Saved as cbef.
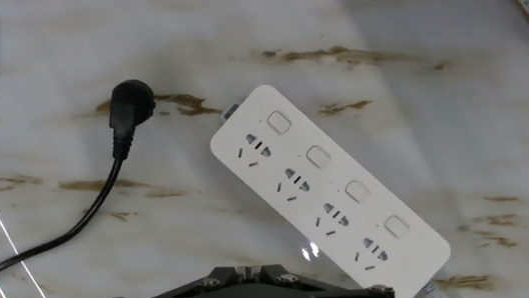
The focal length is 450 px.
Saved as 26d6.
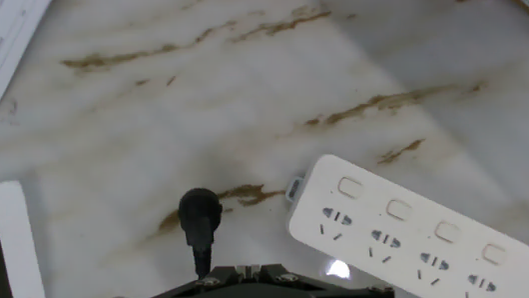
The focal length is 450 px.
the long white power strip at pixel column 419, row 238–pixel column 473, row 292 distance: 6.1 centimetres
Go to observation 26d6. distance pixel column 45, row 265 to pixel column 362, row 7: 34.2 centimetres
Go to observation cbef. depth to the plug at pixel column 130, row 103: 34.3 centimetres
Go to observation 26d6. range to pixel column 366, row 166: 38.7 centimetres
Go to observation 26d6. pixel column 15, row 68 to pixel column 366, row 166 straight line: 30.4 centimetres
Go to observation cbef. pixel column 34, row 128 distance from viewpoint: 38.9 centimetres
